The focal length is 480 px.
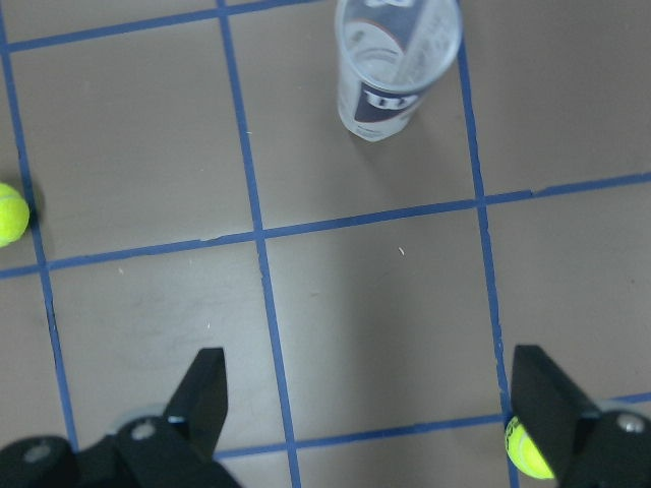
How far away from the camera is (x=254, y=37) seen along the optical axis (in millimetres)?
499

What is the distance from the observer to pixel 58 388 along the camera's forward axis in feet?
1.712

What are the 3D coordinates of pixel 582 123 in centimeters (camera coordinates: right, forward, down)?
(26.3, 50.2, -12.5)

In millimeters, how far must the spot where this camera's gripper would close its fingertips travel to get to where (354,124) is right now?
315

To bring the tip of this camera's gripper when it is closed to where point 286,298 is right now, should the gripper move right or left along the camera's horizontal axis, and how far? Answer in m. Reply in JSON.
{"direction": "left", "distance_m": 0.063}

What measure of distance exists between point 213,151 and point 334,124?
132 millimetres

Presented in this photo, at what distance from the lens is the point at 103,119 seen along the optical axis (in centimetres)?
50.5

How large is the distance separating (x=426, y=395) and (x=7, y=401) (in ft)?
1.515

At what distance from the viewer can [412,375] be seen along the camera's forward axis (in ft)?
1.698

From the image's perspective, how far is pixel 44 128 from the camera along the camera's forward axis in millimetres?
505

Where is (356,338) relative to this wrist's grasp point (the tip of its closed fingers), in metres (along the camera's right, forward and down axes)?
(0.013, 0.357, 0.066)

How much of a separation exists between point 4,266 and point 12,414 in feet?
0.539

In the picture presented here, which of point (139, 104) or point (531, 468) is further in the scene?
point (139, 104)

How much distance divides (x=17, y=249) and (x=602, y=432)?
57.6 cm

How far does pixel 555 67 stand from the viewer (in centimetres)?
49.9

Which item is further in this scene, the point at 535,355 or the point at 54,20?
the point at 54,20

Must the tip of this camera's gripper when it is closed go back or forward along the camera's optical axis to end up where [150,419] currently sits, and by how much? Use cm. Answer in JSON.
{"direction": "back", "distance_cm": 5.5}

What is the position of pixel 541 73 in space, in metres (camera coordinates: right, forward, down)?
(0.218, 0.499, -0.177)

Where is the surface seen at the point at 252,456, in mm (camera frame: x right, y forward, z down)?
(-89, 524, 237)

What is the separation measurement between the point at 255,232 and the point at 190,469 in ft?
1.433

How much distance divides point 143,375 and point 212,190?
21.6 cm

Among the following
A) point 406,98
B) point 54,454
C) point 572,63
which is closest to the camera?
point 54,454

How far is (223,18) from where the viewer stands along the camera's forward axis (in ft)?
1.633

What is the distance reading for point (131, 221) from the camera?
51.1 centimetres

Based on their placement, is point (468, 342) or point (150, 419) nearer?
point (150, 419)

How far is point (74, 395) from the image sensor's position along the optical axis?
522mm

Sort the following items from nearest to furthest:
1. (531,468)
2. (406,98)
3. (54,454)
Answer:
(54,454), (406,98), (531,468)
